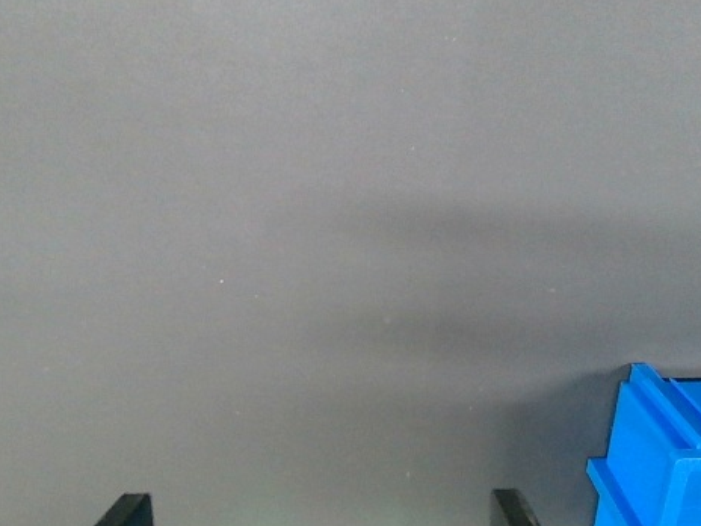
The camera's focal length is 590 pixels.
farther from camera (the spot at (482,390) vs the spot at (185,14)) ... The spot at (482,390)
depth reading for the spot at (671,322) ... 54.8 centimeters
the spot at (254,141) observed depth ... 50.4 centimeters
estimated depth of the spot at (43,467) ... 61.9 centimeters
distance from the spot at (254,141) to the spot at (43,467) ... 42.6 centimeters
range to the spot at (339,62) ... 48.2 centimeters
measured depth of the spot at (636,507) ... 51.8 centimeters
